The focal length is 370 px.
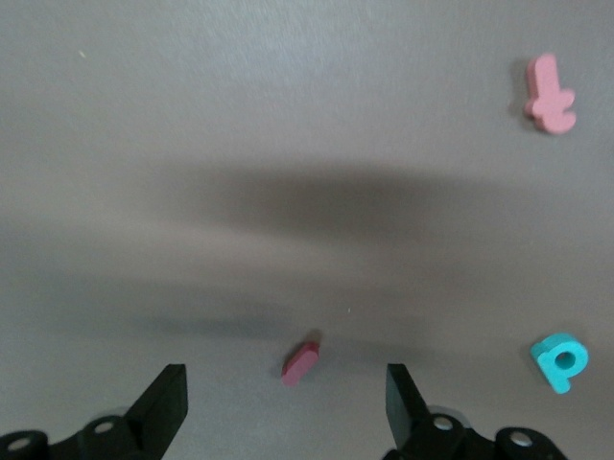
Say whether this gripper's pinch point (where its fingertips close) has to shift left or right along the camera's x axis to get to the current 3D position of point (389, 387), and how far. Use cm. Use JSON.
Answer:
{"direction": "right", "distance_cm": 4.1}

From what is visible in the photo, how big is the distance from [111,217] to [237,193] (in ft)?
0.211

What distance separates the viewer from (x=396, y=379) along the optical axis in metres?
0.135

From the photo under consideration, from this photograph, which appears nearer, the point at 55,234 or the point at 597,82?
the point at 597,82

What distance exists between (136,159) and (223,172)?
0.134ft

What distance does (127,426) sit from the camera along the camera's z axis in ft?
0.351

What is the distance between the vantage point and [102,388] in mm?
216

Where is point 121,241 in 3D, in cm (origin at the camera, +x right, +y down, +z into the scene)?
(-9.5, 0.4, 18.6)

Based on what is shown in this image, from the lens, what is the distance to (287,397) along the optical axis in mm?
217

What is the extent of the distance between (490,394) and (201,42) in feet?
0.783

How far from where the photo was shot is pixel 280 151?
0.171 meters

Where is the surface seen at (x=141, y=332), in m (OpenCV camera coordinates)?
(-0.093, 0.054, 0.203)

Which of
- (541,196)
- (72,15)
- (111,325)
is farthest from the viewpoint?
(111,325)

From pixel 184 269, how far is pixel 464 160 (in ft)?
0.483

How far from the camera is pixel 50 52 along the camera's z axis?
0.521 feet

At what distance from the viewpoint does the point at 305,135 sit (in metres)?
0.169

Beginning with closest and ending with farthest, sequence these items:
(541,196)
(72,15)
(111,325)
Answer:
(72,15)
(541,196)
(111,325)

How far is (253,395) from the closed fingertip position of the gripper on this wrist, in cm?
6.5

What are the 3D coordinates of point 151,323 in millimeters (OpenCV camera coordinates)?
(-87, 49, 202)

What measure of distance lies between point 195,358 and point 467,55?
0.669ft

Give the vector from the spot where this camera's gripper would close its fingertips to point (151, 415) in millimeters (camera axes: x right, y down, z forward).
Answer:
(-41, -4, -45)

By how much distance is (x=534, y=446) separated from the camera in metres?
0.094

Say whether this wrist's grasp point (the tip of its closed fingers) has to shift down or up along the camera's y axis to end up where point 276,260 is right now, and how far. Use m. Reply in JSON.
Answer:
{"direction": "up", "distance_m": 0.049}

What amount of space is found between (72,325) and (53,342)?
0.018 metres

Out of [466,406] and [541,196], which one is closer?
[541,196]

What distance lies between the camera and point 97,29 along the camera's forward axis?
0.156 meters

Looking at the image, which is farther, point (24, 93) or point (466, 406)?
point (466, 406)
